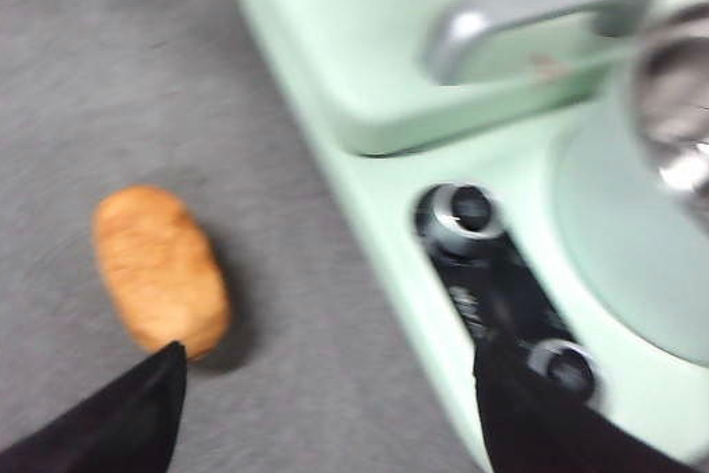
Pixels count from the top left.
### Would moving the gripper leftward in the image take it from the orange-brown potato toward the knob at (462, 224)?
no

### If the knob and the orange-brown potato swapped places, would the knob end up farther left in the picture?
yes

